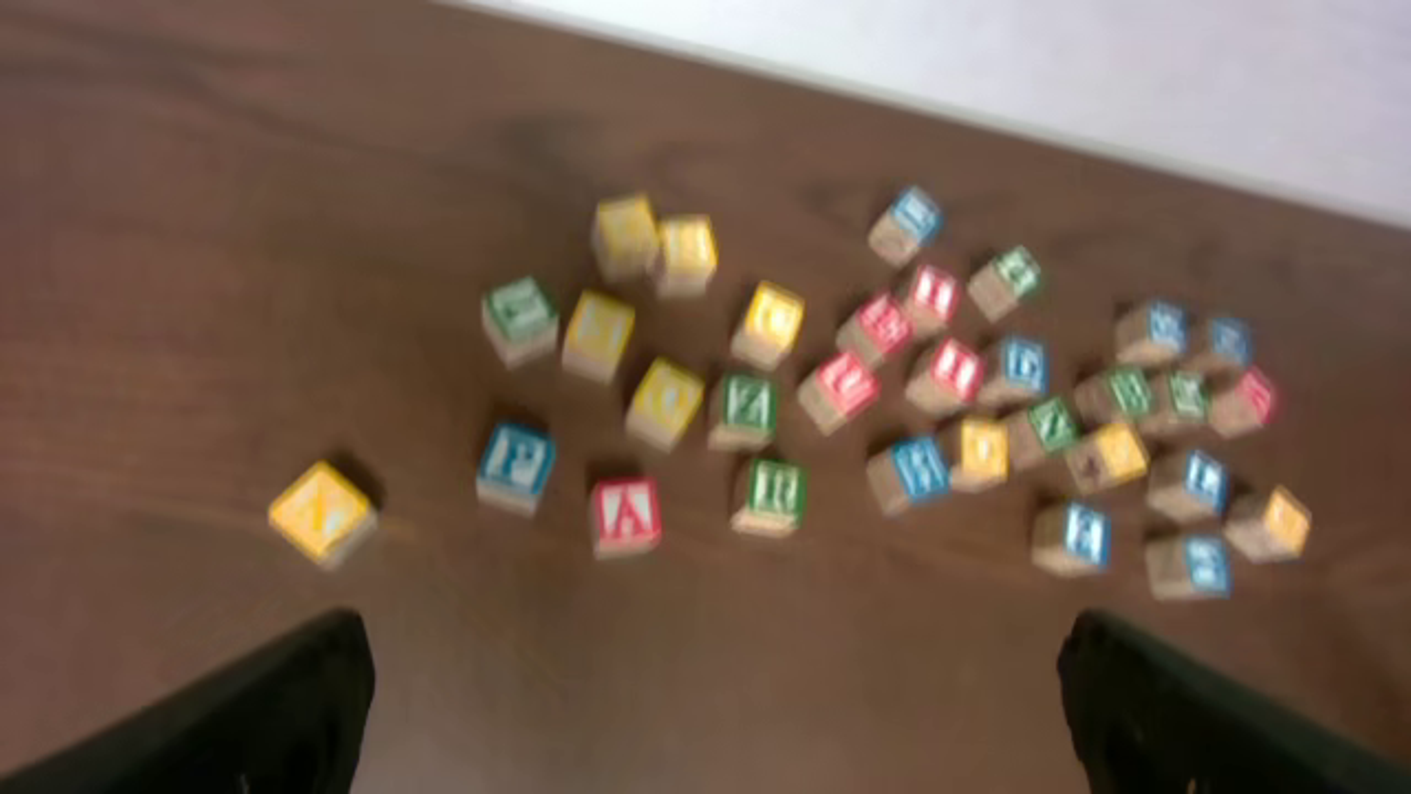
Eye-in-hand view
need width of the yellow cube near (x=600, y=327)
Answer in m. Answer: It measures about 0.030 metres.
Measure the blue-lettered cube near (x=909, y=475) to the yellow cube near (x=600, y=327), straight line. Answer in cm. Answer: I'd say 18.7 centimetres.
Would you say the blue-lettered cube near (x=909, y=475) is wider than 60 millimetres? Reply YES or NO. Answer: NO
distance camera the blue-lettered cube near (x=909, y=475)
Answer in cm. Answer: It's roughly 39.8 centimetres from the lens.
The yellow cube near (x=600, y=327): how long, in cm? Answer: It comes to about 4.5 centimetres.
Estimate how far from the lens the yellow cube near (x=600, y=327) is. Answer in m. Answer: Around 0.379 metres.
